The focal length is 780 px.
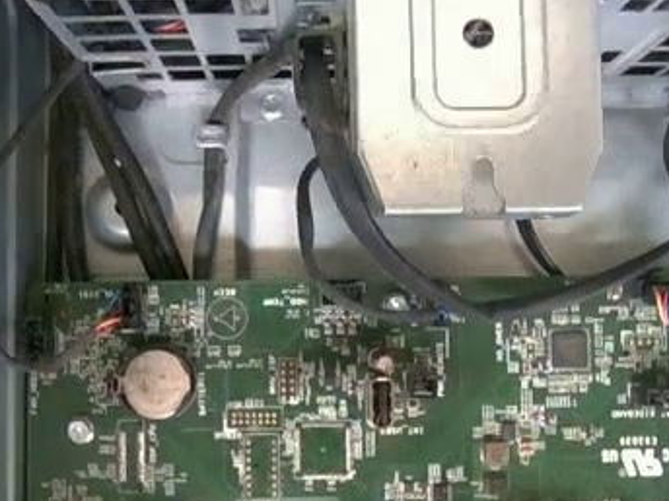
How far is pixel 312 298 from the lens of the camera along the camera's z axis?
0.230m

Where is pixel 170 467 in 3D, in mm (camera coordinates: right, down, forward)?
(-49, 64, 225)

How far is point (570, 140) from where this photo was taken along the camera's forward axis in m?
0.153

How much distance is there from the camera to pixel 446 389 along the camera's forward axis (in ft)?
0.754

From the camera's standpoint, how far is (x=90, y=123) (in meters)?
0.237

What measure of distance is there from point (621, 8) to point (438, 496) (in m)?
0.141

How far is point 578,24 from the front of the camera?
15.5cm

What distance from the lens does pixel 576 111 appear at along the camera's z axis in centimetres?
15.4

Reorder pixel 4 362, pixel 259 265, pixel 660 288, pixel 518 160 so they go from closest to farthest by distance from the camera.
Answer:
pixel 518 160 → pixel 4 362 → pixel 660 288 → pixel 259 265

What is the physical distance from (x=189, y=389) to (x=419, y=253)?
8.2 centimetres

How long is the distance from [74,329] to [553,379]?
143 millimetres

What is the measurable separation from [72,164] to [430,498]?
152mm

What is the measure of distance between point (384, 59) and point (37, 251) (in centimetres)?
13.6

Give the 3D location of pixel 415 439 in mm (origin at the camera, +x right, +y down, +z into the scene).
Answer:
(24, 56, 228)

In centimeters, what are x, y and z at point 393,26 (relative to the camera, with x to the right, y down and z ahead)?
(1.2, -4.4, 15.3)

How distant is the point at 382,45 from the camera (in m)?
0.153

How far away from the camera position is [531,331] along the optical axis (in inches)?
9.14

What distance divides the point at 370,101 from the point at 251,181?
0.101 m

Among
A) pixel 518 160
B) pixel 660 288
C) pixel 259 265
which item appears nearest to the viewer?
pixel 518 160

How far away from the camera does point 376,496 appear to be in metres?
0.227

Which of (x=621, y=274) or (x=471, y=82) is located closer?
(x=471, y=82)
